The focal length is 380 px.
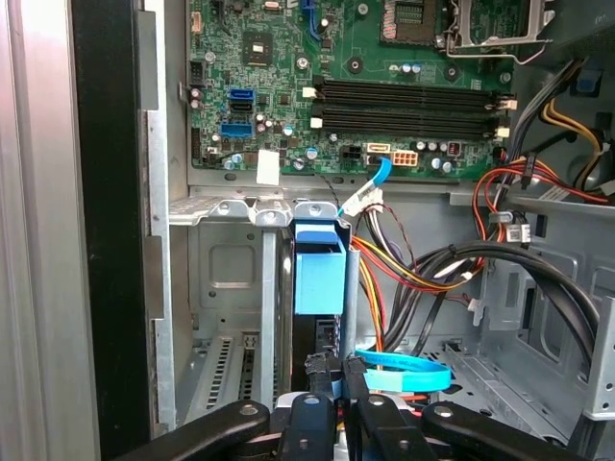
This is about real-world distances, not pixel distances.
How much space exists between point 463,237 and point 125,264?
11.13 inches

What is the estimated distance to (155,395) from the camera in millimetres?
150

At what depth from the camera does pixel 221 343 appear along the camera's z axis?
1.001ft

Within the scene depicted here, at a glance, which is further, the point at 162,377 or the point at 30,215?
the point at 162,377

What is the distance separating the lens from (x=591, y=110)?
320 millimetres

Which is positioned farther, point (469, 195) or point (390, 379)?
point (469, 195)

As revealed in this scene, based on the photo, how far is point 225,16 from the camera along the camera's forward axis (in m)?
0.270

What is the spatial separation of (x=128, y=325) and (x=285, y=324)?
0.213 ft

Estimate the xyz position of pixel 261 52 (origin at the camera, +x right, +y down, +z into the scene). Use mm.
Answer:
(-33, -134, 277)

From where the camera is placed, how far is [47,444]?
0.471ft

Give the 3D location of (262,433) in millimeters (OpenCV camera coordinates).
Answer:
(-12, 52, 100)

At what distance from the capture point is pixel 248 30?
10.79 inches

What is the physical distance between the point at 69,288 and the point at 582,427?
26.1 centimetres

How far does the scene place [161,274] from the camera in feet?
0.475

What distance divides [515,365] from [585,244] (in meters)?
0.114

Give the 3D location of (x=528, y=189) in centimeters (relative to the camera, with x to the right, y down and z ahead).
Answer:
(16.7, -3.4, 28.6)

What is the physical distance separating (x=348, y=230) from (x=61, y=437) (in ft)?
0.457

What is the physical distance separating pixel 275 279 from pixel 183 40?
0.660 ft

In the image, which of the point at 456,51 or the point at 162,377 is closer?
the point at 162,377

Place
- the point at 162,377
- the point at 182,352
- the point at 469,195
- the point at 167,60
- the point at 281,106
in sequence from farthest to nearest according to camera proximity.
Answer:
1. the point at 469,195
2. the point at 281,106
3. the point at 182,352
4. the point at 167,60
5. the point at 162,377

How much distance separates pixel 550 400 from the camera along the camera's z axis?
0.831 ft

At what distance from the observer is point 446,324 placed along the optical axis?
1.126 ft

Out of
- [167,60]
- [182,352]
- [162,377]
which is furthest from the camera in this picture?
[182,352]
